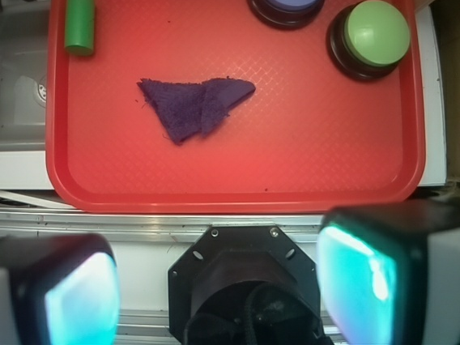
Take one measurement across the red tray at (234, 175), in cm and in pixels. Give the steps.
Physical size: about 44.1 cm
Edge pixels: (48, 85), (421, 85)
Apparent size = 421 - 48 = 373 px
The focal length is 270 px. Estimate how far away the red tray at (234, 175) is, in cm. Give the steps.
Depth = focal length * physical size / apparent size = 270 * 44.1 / 373 = 31.9 cm
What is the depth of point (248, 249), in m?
0.280
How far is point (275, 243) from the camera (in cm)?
28.5
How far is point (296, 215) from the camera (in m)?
0.304
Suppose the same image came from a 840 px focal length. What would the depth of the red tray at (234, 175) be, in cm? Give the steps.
Depth = focal length * physical size / apparent size = 840 * 44.1 / 373 = 99.3 cm
